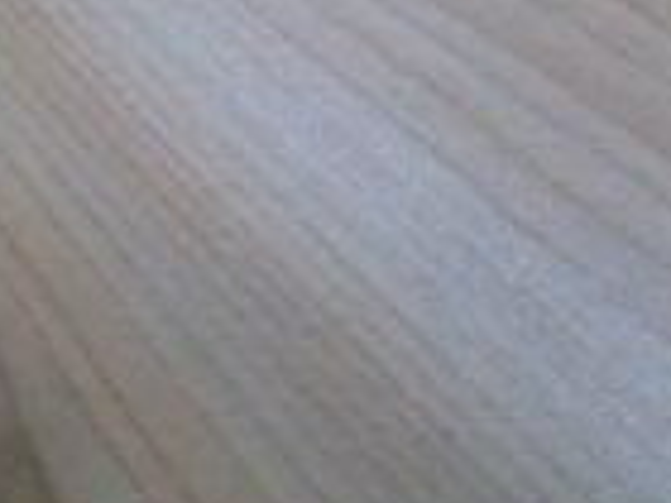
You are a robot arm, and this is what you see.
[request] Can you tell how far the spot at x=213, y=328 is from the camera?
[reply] 103 mm.
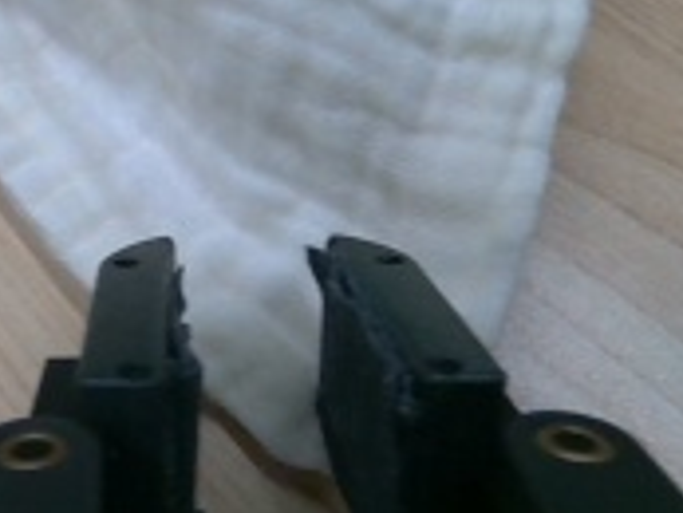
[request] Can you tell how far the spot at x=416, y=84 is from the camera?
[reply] 111 mm.
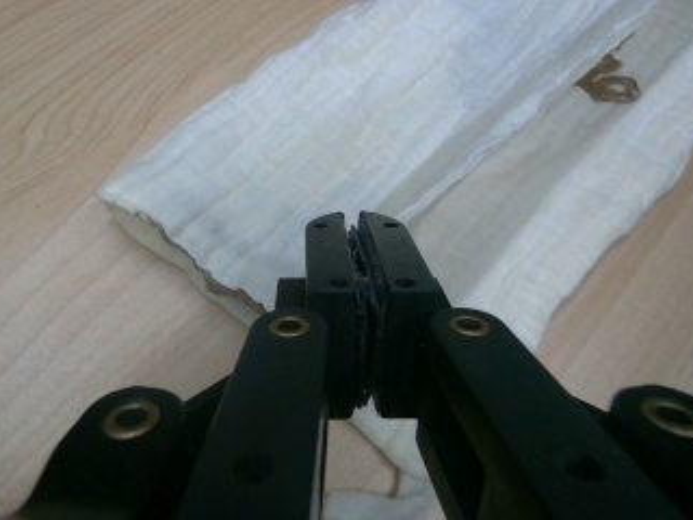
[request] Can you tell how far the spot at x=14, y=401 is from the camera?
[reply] 133 mm.
